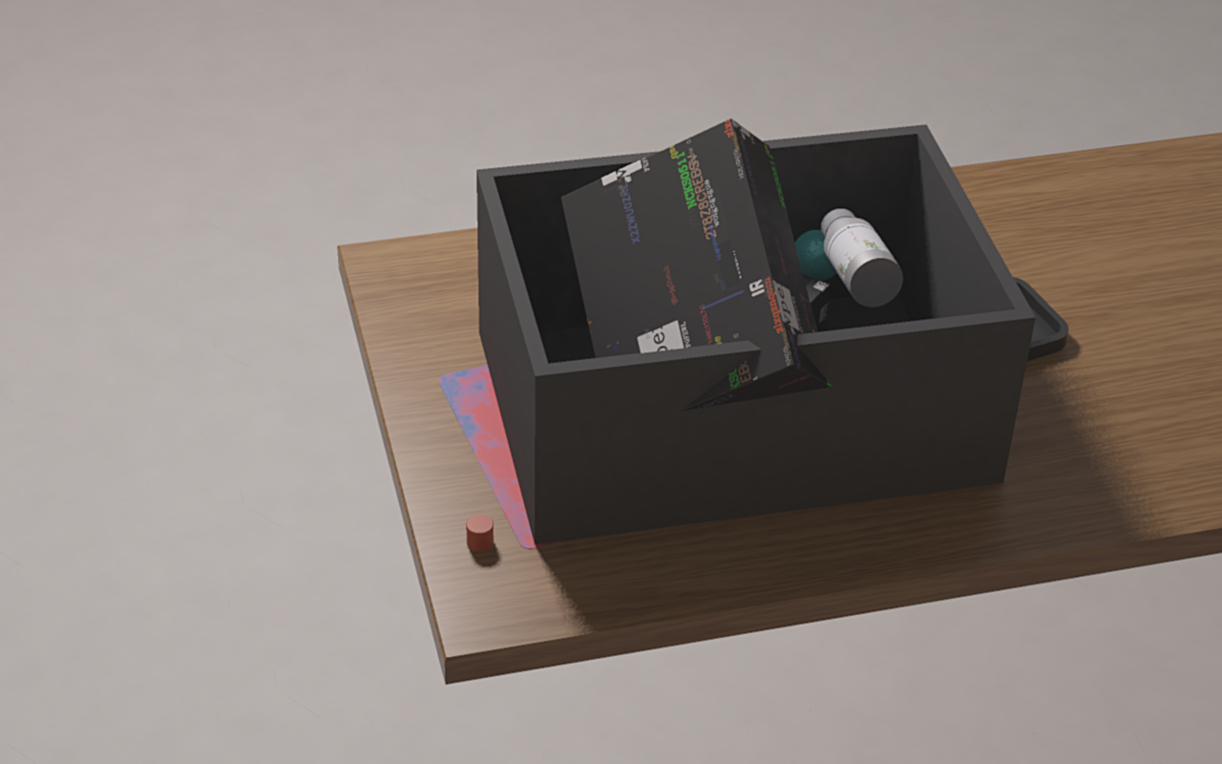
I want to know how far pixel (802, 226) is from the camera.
1.87 metres
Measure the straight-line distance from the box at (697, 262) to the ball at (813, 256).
0.19 metres
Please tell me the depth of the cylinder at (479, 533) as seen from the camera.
1.67 metres
